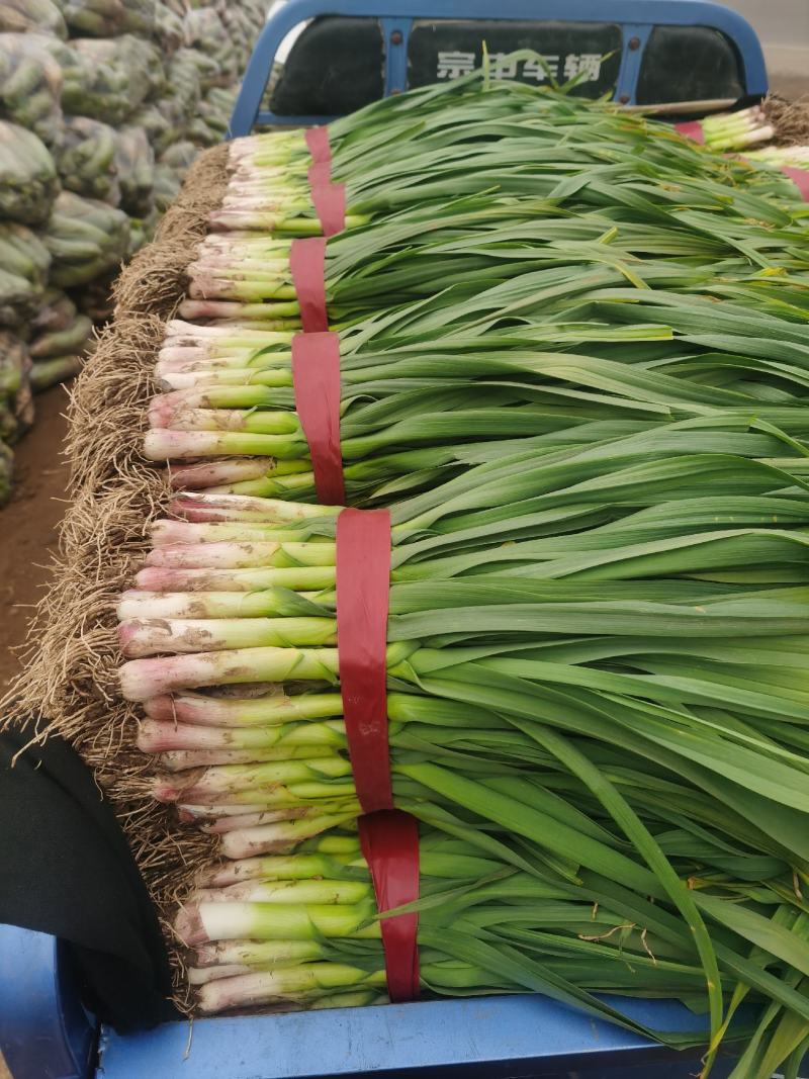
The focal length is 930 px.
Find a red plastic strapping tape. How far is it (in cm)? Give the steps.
Position in the image: (365, 647)
Edges: (360, 510), (371, 811)
Size in the image = √((371 - 360)² + (811 - 510)²) = 301 px
True size ≈ 20.0 cm
Depth = focal length · true size / size in the image = 930 · 20.0 / 301 = 61.8 cm
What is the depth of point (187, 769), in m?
0.627
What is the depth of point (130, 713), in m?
0.623
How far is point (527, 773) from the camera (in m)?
0.620
